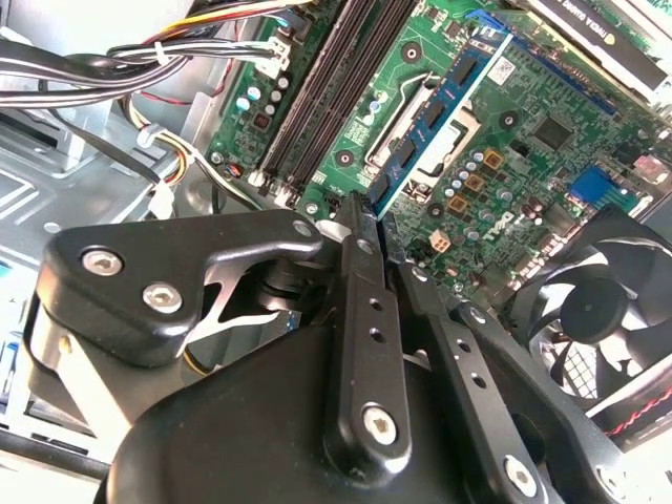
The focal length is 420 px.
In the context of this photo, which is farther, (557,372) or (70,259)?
(557,372)

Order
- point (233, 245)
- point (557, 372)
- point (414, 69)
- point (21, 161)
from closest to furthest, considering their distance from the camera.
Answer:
point (233, 245) → point (21, 161) → point (557, 372) → point (414, 69)

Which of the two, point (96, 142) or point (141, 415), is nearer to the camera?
point (141, 415)

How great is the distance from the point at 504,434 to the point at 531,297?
206 mm

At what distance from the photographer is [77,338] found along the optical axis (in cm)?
7.2

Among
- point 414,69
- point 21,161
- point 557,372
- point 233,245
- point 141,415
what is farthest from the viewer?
point 414,69

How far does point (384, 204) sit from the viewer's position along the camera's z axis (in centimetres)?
16.2

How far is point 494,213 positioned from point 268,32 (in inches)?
7.43

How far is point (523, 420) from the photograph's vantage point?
9.8 cm

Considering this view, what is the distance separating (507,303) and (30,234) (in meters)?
0.258

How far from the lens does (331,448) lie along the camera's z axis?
6.4 cm

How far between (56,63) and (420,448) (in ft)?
0.649

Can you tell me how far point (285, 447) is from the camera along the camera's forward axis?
63 mm

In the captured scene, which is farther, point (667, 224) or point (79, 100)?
point (667, 224)

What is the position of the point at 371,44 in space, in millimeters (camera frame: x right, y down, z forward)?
(21, -115, 234)

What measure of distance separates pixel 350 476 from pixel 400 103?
227 mm

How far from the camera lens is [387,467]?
6.2 centimetres

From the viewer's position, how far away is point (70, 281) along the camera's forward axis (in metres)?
0.069

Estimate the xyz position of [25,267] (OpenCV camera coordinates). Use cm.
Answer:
(-11.2, 0.7, 14.9)

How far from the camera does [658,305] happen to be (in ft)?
0.620

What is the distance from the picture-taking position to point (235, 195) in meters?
0.289

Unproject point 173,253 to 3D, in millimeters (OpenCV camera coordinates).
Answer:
(-33, 1, 86)

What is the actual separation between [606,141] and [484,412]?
25.8 centimetres
